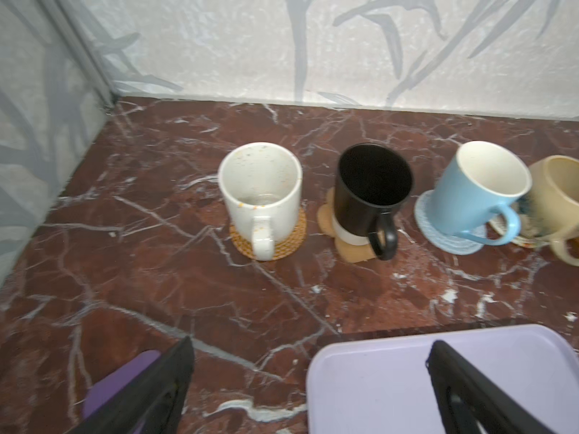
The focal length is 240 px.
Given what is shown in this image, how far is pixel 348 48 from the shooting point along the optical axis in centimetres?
45.6

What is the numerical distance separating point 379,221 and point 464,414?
190 mm

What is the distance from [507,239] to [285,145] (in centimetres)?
34.5

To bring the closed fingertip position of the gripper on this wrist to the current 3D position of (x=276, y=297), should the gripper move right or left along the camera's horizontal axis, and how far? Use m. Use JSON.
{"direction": "left", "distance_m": 0.022}

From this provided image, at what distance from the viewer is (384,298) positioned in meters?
0.300

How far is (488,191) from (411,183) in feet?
0.276

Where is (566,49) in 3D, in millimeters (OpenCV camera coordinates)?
(544, -309, 430)

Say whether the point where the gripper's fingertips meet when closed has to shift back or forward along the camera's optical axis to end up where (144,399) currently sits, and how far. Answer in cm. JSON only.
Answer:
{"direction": "back", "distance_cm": 2.2}

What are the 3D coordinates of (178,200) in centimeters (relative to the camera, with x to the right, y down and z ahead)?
(-16.3, -2.3, 38.0)

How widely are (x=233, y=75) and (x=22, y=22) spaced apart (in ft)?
0.986

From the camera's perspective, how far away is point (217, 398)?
9.92 inches

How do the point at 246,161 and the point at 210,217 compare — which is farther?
the point at 210,217

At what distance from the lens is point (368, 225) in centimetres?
27.4

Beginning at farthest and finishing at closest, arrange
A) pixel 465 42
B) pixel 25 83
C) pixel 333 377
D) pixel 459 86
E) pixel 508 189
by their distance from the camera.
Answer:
1. pixel 459 86
2. pixel 465 42
3. pixel 25 83
4. pixel 508 189
5. pixel 333 377

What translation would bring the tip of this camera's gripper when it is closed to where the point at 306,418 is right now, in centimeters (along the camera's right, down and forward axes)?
(1.0, 13.5, 14.6)

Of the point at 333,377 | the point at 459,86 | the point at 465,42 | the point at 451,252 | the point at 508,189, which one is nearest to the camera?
the point at 333,377

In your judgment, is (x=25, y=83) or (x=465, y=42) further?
(x=465, y=42)

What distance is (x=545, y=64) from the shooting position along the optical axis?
0.453m

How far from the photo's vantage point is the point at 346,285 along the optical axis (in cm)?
31.0

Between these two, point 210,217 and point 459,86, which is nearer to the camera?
point 210,217

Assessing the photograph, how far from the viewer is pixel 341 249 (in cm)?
32.9

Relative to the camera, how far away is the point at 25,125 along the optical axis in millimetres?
405

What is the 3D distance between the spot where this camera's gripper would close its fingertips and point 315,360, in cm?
18.5

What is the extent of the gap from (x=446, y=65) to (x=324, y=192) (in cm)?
37.3

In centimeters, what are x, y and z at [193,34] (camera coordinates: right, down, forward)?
(-17.1, -30.8, 45.6)

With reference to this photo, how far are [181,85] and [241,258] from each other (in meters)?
0.401

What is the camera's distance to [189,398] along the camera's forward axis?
253 mm
